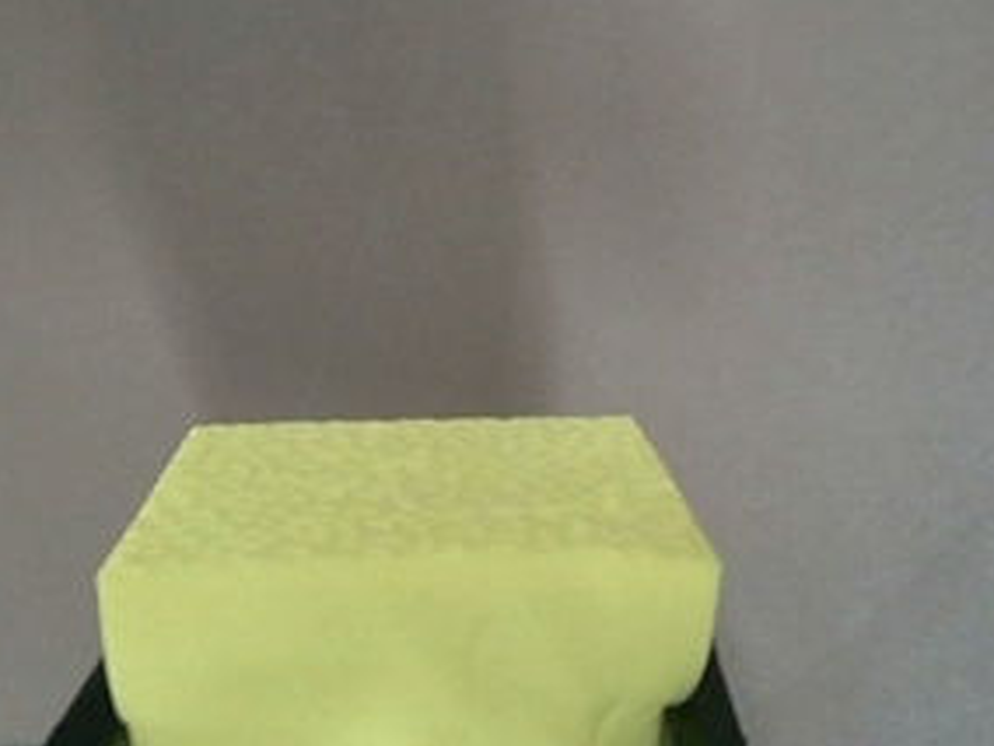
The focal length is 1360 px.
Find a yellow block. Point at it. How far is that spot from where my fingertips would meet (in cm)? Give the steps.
Where the fingertips would meet: pixel (416, 745), depth ≈ 16.4 cm
Yellow block: pixel (400, 646), depth ≈ 13.2 cm
Forward = object depth − fingertip depth = 13.2 − 16.4 = -3.2 cm
Right of the fingertips ≈ 0.1 cm
Down from the fingertips ≈ -2.2 cm
Total distance = √(forward² + right² + down²) = √((-3.2)² + 0.1² + (-2.2)²) = 3.9 cm
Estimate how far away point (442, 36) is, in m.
0.25
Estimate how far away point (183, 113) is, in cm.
25.6
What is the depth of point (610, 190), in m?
0.25
